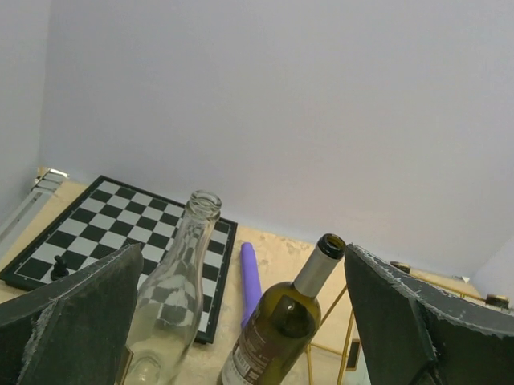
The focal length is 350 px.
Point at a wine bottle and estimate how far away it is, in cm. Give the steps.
Pixel: (283, 324)
Opposite edges: (260, 300), (316, 332)
Apparent span = √((316 - 260)² + (332 - 300)²) = 64 px
Actual span ≈ 7.1 cm
Distance = focal length · actual span / apparent span = 350 · 7.1 / 64 = 38.8 cm
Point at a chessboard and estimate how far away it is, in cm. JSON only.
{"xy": [117, 216], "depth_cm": 65.4}
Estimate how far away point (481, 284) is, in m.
0.991
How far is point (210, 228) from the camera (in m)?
0.317
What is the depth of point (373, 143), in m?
0.765
